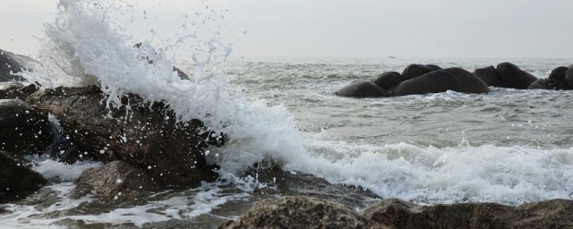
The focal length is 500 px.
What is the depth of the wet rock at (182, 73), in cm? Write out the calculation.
Edge pixels: (173, 66), (189, 79)
Actual span ≈ 44.0 cm
Span in pixels = √((189 − 173)² + (79 − 66)²) = 21 px
Distance = focal length × actual span ÷ span in pixels = 500 × 44.0 ÷ 21 = 1047.6 cm
